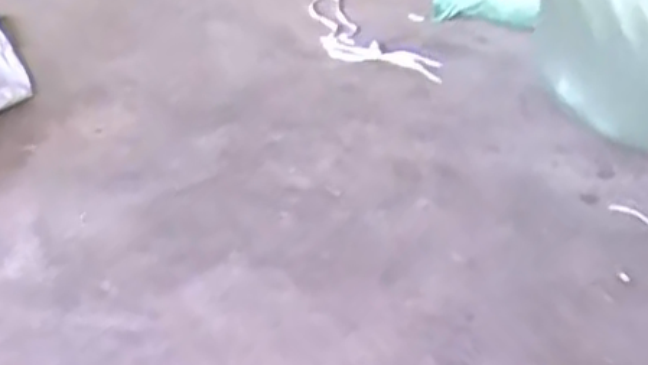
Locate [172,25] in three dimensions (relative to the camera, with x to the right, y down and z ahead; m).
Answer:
(-0.297, -0.308, 1.776)

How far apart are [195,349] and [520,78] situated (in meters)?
0.775

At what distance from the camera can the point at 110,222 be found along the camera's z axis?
1223 mm

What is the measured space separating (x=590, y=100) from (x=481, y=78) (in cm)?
24.7

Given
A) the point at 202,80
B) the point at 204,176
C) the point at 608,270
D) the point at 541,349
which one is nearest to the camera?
the point at 541,349

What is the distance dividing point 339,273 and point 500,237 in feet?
0.785

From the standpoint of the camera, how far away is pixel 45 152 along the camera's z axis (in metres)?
1.376

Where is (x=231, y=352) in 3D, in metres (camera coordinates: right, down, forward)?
(-0.105, 0.195, 1.040)

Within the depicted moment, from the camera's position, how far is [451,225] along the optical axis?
4.111ft

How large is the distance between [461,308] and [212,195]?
0.401 metres

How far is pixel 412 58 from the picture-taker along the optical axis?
1.667 meters

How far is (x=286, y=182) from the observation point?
53.01 inches

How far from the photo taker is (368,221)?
125.4 cm

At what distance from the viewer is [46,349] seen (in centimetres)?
102.1

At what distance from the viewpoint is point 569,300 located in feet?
3.777

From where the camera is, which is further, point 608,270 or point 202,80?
point 202,80

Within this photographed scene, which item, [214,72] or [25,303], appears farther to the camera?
[214,72]

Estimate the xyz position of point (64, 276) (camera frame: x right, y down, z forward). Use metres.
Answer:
(-0.323, 0.117, 1.136)

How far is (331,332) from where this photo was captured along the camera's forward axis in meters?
1.079

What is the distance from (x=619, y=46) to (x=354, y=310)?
526mm

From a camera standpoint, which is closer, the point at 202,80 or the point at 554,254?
the point at 554,254

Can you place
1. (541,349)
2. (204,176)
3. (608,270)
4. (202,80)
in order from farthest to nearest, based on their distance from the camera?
(202,80)
(204,176)
(608,270)
(541,349)

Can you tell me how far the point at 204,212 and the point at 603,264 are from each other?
0.553m
